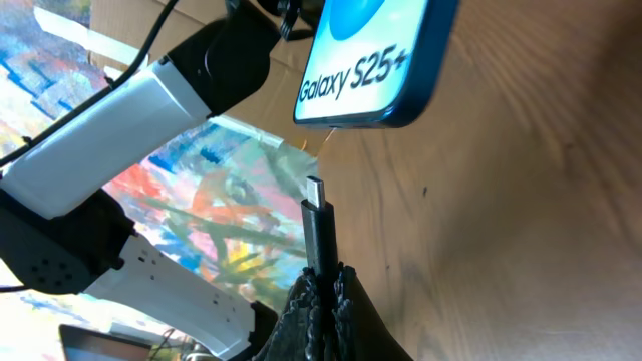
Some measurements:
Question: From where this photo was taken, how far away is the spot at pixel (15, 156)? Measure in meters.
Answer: 0.261m

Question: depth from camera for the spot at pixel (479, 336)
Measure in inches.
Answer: 12.0in

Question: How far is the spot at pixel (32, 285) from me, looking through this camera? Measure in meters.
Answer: 0.288m

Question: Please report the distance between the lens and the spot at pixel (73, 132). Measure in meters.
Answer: 0.249m

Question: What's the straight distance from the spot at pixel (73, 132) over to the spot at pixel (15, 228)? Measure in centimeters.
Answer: 9.6cm

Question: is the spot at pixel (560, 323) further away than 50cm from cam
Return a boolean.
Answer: false

